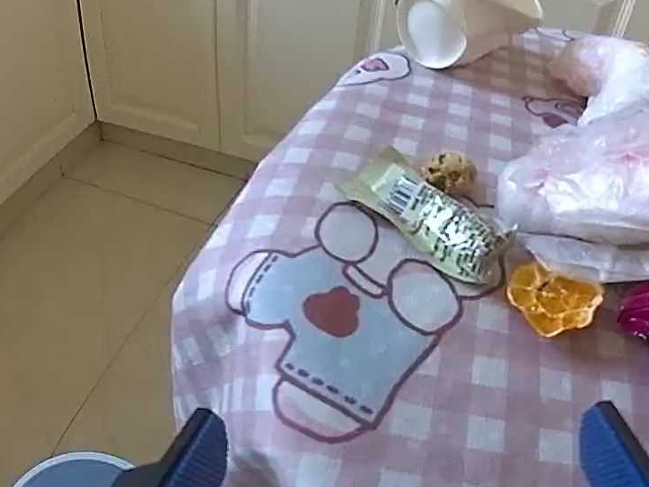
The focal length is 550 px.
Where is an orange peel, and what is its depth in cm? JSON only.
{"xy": [556, 303], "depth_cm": 19.9}
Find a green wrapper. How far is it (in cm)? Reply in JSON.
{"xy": [442, 226], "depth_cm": 22.4}
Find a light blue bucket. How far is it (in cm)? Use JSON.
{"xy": [62, 483], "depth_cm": 55.7}
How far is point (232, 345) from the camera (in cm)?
19.8
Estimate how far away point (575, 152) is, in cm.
20.8
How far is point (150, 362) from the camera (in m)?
0.94
